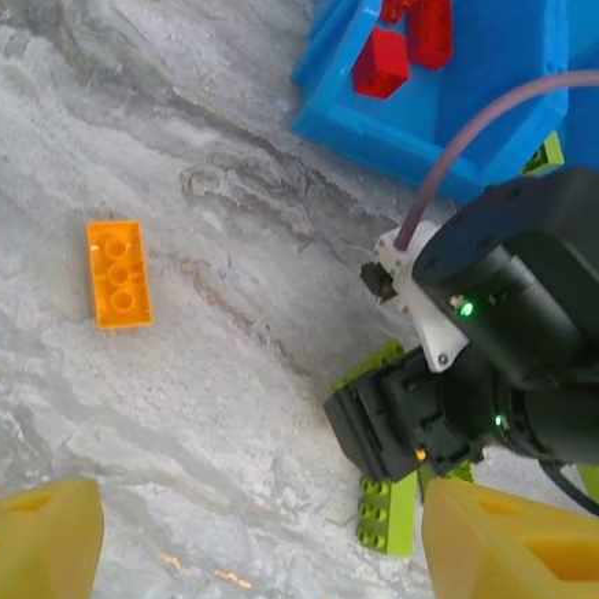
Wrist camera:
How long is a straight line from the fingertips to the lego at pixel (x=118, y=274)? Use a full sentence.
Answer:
The separation between the fingertips and the lego at pixel (x=118, y=274) measures 24.2 centimeters.
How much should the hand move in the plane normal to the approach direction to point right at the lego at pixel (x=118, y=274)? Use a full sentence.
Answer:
To line the gripper up with the lego at pixel (x=118, y=274) in its own frame, it should move 8.4 centimeters to the left and 4.7 centimeters down.
